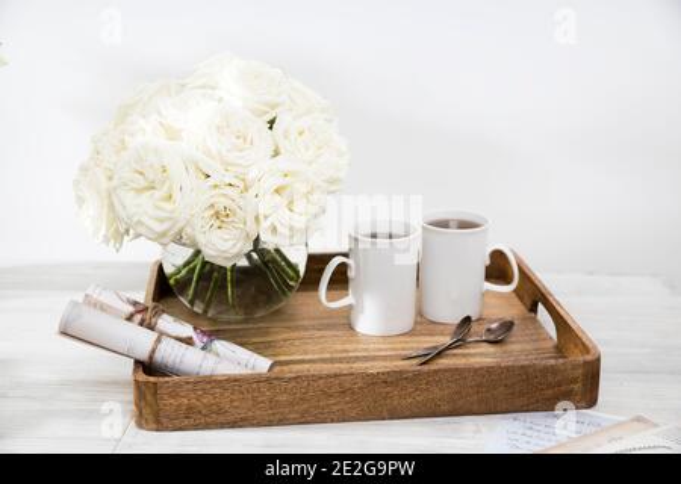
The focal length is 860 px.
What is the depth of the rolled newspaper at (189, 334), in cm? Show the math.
Edges: (86, 290), (272, 366)
Actual size parallel to the image plane ≈ 25.3 cm
Size in pixels = √((272 − 86)² + (366 − 290)²) = 201 px
Depth = focal length × actual size / size in pixels = 860 × 25.3 / 201 = 108.2 cm
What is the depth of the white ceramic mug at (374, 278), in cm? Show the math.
Edges: (374, 219), (374, 336)
Actual size parallel to the image plane ≈ 15.7 cm
Size in pixels = 336 − 219 = 117 px
Depth = focal length × actual size / size in pixels = 860 × 15.7 / 117 = 115.4 cm
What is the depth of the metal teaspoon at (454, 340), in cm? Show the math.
Edges: (406, 360), (471, 316)
Actual size parallel to the image plane ≈ 10.5 cm
Size in pixels = √((471 − 406)² + (360 − 316)²) = 78 px
Depth = focal length × actual size / size in pixels = 860 × 10.5 / 78 = 115.8 cm
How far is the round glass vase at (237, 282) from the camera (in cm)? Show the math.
Edges: (161, 264), (307, 264)
Actual size parallel to the image plane ≈ 19.9 cm
Size in pixels = 307 − 161 = 146 px
Depth = focal length × actual size / size in pixels = 860 × 19.9 / 146 = 117.2 cm
